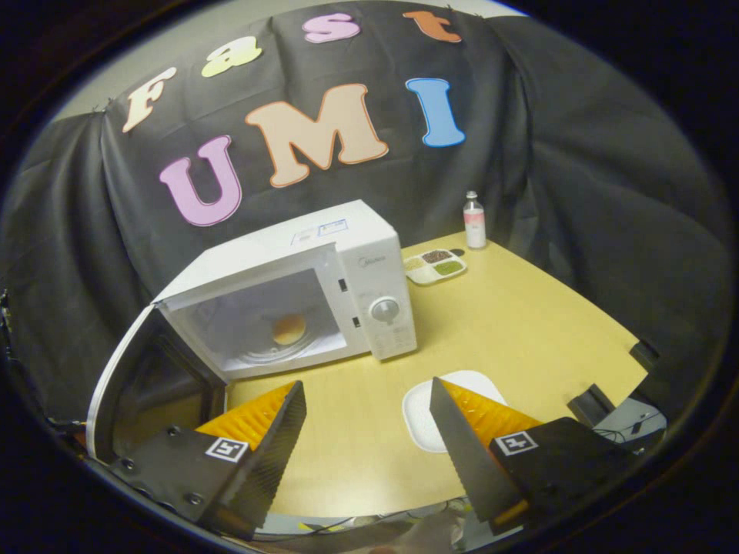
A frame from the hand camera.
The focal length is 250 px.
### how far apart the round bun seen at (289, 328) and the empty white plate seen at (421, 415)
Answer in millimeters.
Around 321 mm, point to point.

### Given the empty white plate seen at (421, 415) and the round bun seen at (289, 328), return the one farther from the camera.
The round bun sits farther back.

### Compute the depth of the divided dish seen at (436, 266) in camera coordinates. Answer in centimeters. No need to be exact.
It's about 65 cm away.

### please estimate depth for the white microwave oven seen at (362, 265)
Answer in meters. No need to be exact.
The white microwave oven seen at (362, 265) sits about 0.32 m away.

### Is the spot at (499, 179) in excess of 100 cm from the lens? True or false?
False.

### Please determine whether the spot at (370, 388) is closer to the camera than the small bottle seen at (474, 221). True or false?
True.

